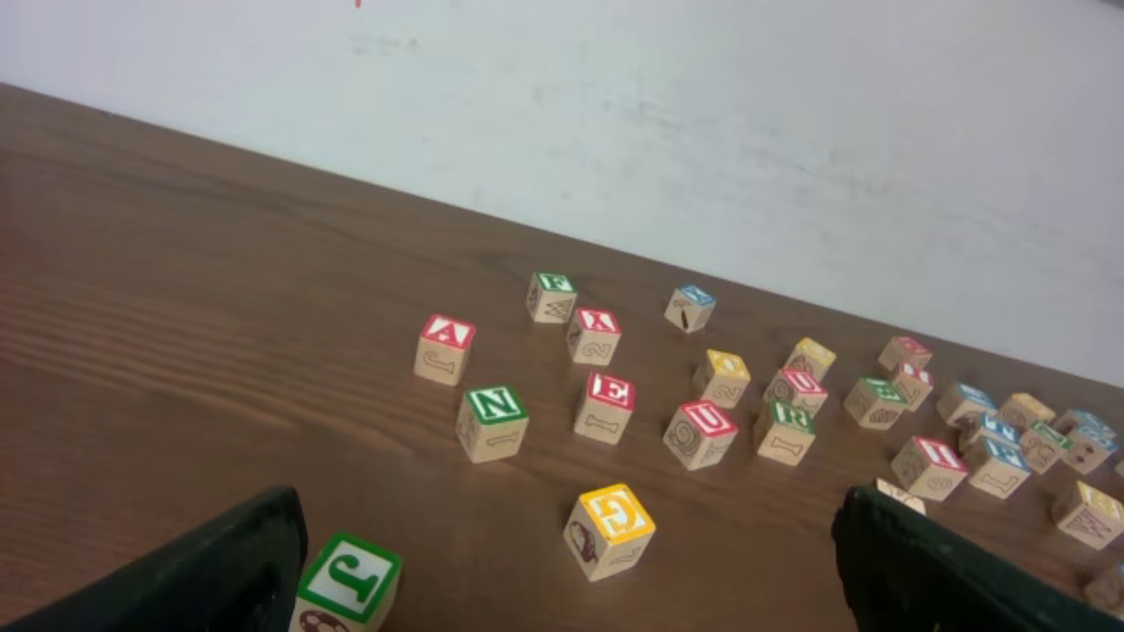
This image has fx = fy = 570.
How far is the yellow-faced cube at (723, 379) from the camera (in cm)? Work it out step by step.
Physical size ≈ 3.8 cm
Endpoints: (698, 367), (745, 390)
Size in the image = sqrt((745 - 698)^2 + (390 - 367)^2) = 52 px
Depth = focal length * physical size / size in the image = 570 * 3.8 / 52 = 41.7 cm
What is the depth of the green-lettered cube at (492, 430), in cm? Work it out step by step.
Physical size ≈ 4.0 cm
Endpoints: (492, 387), (492, 459)
Size in the image = 459 - 387 = 72 px
Depth = focal length * physical size / size in the image = 570 * 4.0 / 72 = 31.7 cm
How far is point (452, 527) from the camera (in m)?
0.28
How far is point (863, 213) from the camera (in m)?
0.61
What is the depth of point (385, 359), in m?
0.37
